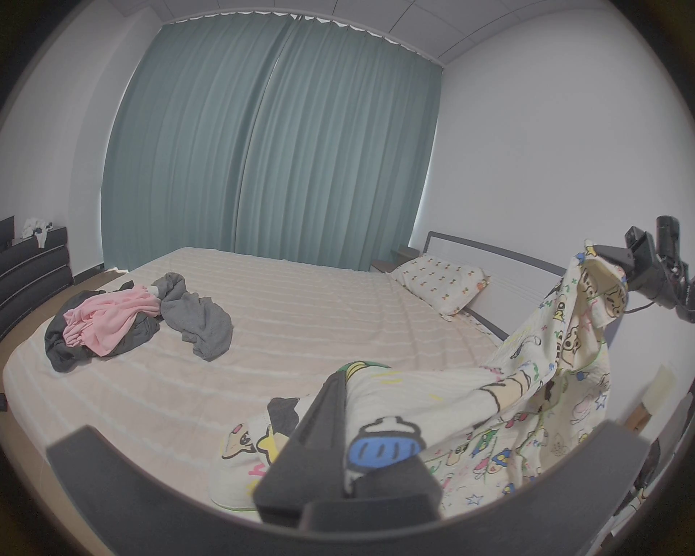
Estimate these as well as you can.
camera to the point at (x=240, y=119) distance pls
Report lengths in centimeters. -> ~111.9 cm
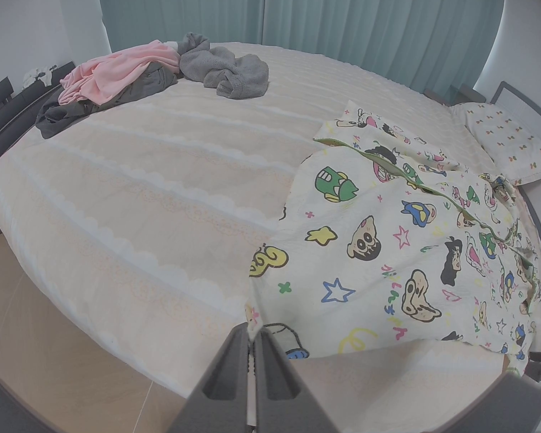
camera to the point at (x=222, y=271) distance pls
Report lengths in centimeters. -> ~13.1 cm
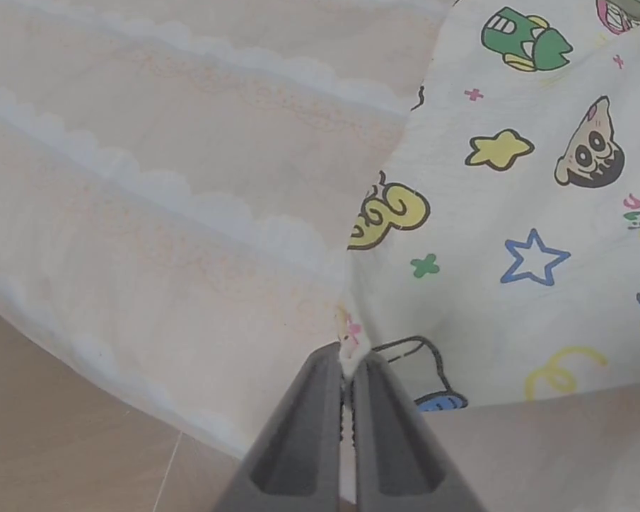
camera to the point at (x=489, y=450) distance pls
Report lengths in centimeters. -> ~11.3 cm
